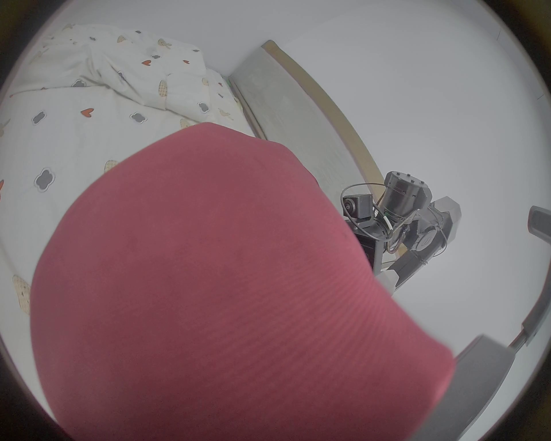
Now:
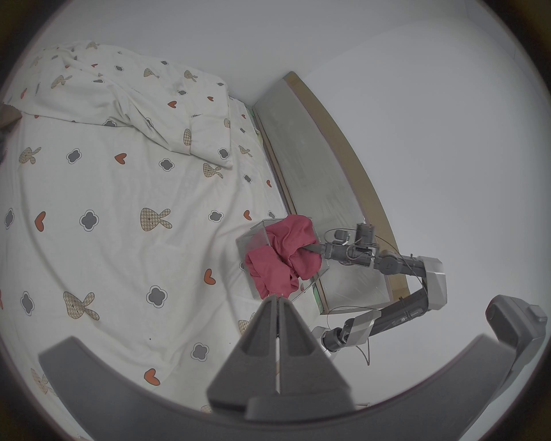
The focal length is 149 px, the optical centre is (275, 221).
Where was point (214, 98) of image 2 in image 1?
[189, 61]
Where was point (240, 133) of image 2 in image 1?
[218, 97]
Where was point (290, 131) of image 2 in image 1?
[272, 94]
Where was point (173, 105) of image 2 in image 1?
[147, 63]
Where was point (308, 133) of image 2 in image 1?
[292, 94]
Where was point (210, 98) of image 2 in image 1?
[186, 61]
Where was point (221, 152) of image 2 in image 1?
[201, 105]
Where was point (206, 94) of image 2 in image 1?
[181, 58]
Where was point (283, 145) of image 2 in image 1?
[265, 109]
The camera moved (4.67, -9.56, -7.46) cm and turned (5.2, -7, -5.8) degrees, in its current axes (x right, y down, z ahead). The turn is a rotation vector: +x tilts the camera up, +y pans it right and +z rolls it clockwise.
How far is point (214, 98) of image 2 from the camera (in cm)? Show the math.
Match in image 1: (189, 61)
Lens distortion: too large to triangulate
Depth: about 56.6 cm
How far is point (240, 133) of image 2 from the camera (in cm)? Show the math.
Match in image 1: (218, 97)
Lens distortion: too large to triangulate
Depth: about 74.1 cm
